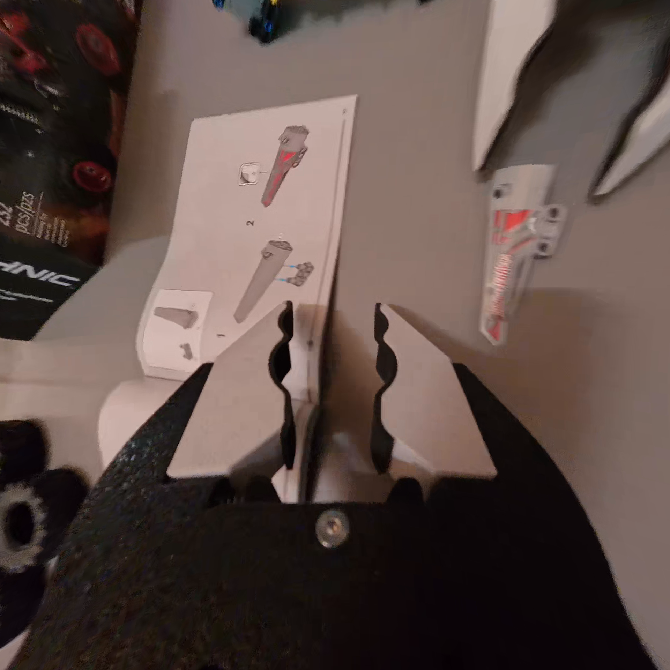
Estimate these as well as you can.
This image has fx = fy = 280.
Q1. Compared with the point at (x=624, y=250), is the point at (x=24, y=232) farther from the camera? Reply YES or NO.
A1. YES

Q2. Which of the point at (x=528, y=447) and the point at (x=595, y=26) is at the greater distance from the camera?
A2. point at (x=595, y=26)

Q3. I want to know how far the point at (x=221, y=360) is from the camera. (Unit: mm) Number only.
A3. 95

